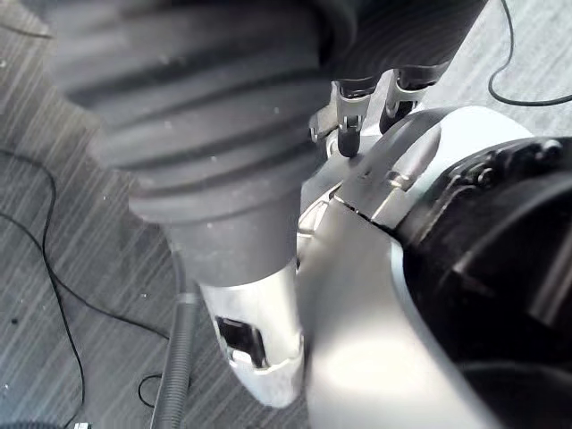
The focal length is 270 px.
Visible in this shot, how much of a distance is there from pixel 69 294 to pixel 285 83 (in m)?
0.844

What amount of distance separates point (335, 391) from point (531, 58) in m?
0.830

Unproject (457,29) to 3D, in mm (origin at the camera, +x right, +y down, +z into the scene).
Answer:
(49, -54, 74)

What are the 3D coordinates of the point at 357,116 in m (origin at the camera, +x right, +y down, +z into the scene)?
(0.054, -0.076, 0.188)

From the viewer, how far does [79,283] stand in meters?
0.670

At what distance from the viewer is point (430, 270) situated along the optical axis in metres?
0.097

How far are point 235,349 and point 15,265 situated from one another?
87.7 centimetres

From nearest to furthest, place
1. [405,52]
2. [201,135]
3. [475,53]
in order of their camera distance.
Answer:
[201,135]
[405,52]
[475,53]

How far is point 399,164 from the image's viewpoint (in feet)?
0.374

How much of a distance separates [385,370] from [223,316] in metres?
0.041

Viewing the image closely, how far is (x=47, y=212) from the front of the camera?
63.2cm

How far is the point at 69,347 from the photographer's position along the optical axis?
70.8 cm

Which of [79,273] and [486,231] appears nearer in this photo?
[486,231]

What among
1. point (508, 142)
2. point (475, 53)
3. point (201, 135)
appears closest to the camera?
point (201, 135)

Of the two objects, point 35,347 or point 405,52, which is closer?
point 405,52

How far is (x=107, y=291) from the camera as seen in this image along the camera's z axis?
2.216ft

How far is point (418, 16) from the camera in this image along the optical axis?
62mm

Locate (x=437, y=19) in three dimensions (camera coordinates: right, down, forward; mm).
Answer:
(38, -50, 65)

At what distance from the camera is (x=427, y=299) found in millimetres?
113

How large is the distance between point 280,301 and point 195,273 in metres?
0.022

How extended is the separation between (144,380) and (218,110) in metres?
0.890

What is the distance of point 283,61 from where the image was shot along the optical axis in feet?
0.160

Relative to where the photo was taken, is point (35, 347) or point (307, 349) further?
point (35, 347)
